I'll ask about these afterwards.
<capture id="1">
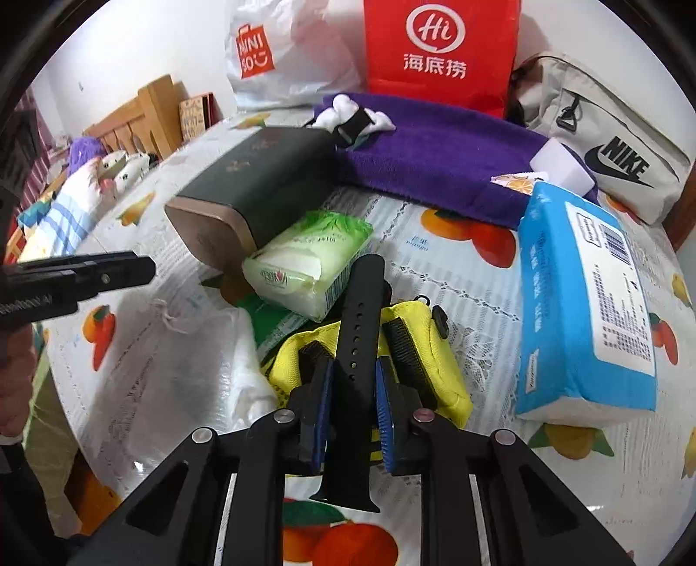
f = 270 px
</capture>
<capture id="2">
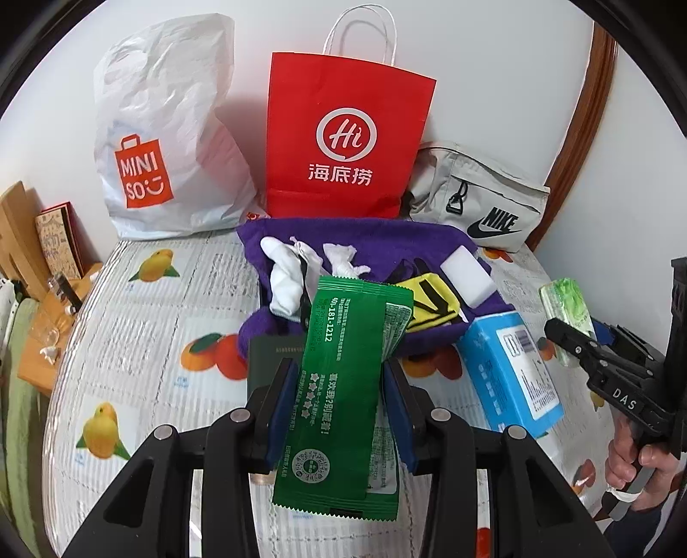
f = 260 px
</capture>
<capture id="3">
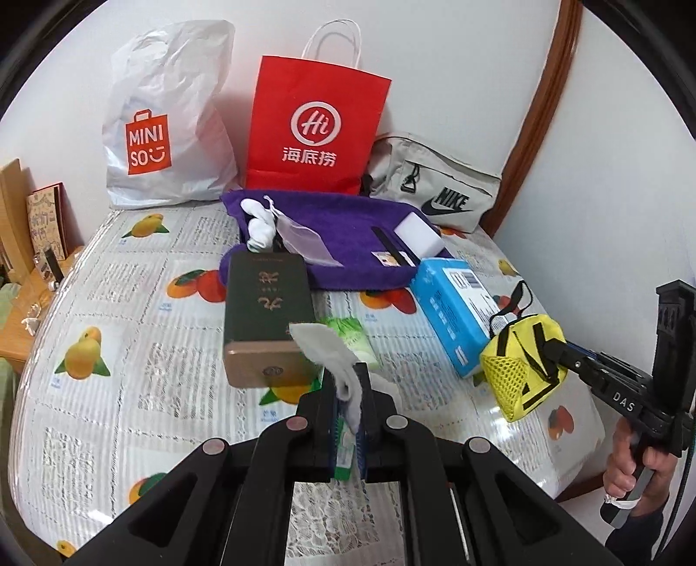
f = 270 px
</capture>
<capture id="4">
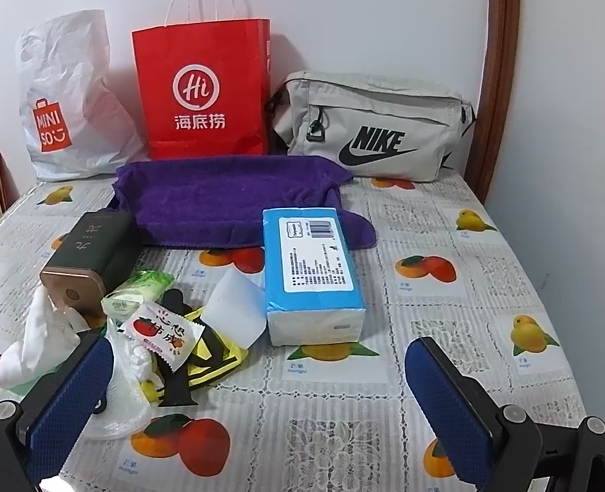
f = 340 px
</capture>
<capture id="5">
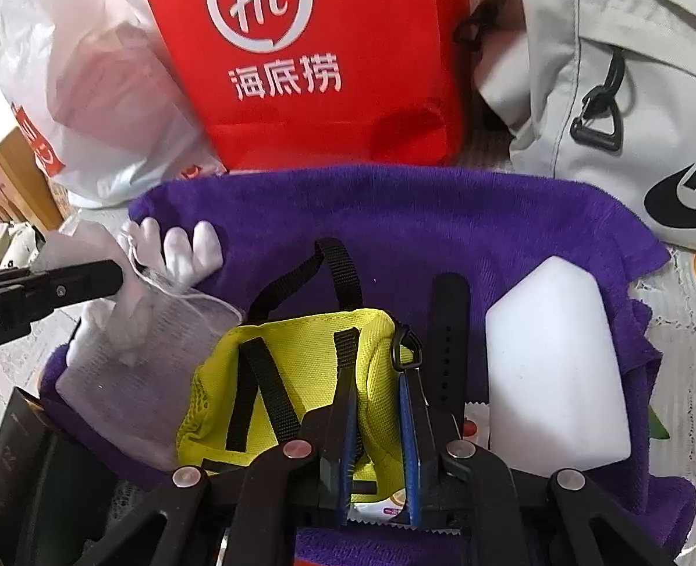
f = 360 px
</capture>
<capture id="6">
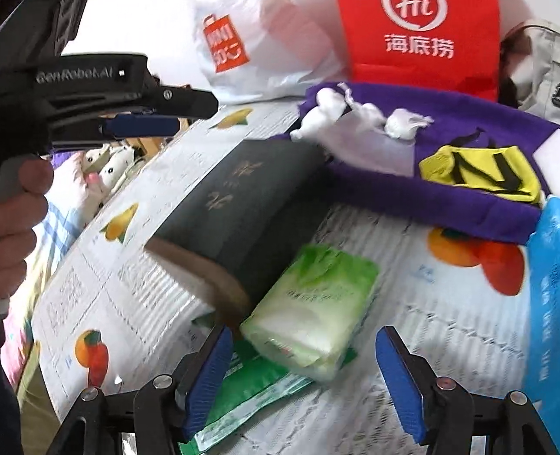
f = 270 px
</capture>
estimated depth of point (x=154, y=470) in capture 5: 13.4 cm
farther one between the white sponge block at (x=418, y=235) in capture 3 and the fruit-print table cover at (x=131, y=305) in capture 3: the white sponge block
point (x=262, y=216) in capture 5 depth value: 25.1 cm
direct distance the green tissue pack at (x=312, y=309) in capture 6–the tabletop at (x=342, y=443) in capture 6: 7.7 cm
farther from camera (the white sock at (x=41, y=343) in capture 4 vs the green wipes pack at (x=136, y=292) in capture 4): the green wipes pack
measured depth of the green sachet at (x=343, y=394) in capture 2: 10.6 cm
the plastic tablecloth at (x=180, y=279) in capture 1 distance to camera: 18.3 cm
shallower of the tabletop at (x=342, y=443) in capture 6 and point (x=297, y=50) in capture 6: the tabletop at (x=342, y=443) in capture 6
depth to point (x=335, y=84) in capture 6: 32.6 cm
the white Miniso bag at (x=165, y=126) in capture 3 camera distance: 25.5 cm
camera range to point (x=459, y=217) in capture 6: 15.6 cm
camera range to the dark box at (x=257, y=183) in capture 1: 14.3 cm
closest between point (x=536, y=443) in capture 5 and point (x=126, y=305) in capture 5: point (x=536, y=443) in capture 5
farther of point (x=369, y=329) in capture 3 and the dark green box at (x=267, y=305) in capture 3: point (x=369, y=329) in capture 3
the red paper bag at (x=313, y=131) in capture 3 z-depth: 39.3 cm
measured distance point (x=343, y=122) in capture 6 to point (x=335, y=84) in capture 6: 12.6 cm
